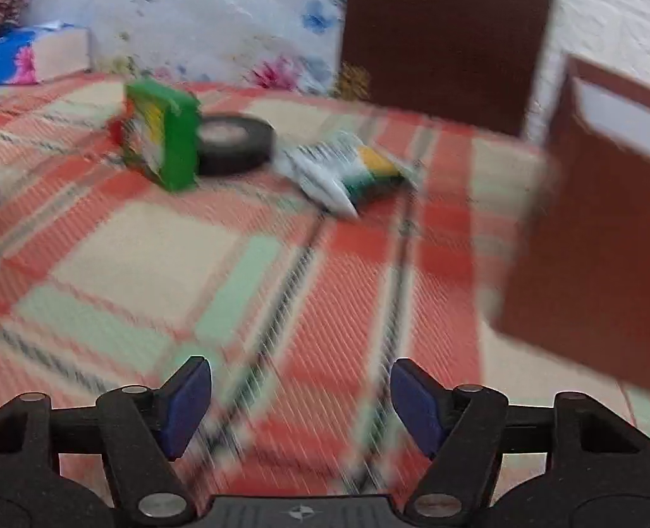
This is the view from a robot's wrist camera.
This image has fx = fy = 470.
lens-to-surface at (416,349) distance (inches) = 7.5
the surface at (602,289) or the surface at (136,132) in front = surface at (602,289)
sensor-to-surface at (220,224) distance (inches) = 9.8
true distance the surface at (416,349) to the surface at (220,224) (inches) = 4.9
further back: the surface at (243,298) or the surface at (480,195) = surface at (480,195)
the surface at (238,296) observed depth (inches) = 8.0
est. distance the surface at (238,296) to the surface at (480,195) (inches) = 7.3
